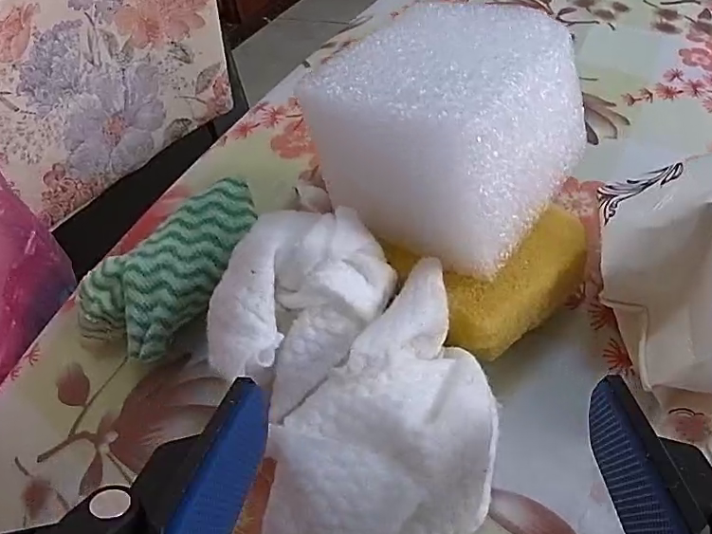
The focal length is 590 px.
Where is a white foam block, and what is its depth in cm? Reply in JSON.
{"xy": [445, 129], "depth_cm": 13.3}
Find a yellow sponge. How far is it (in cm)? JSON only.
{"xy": [509, 290], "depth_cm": 16.0}
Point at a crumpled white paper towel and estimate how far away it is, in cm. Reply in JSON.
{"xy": [386, 452], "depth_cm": 12.2}
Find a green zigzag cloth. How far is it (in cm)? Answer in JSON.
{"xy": [160, 281], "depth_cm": 17.8}
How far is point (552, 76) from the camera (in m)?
0.151
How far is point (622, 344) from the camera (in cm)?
17.8
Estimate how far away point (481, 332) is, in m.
0.158
